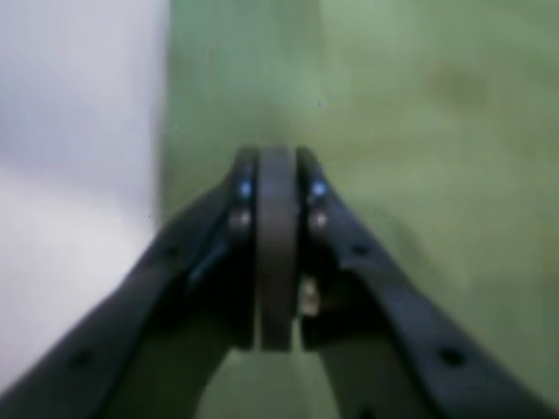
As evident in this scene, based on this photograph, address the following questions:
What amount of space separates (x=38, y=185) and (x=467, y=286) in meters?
0.161

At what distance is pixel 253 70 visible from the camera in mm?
176

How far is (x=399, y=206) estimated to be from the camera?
0.552ft

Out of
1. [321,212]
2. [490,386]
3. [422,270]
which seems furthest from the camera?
[422,270]

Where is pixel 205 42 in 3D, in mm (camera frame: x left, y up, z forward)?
(28, 63, 179)

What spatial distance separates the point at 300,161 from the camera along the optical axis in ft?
0.366

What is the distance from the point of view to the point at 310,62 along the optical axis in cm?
17.5

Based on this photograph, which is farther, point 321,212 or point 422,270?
point 422,270

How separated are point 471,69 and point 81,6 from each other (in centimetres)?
15.1

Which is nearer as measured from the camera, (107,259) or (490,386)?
(490,386)

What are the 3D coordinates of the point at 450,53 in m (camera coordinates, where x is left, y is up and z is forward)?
(-0.062, 0.056, 0.171)

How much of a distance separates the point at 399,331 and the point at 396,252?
10.3 centimetres

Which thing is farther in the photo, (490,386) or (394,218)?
(394,218)

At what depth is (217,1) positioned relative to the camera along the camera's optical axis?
0.590ft

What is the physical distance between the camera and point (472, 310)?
0.164 m

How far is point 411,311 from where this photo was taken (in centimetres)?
7.2

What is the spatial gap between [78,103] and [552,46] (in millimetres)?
176

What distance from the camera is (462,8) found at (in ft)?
0.564

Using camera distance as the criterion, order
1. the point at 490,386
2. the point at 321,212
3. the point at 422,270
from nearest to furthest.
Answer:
the point at 490,386
the point at 321,212
the point at 422,270

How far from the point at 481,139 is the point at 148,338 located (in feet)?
0.465

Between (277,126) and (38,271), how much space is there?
10.4cm

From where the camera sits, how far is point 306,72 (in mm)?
175

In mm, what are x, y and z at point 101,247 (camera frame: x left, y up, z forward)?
(66, -14, 175)
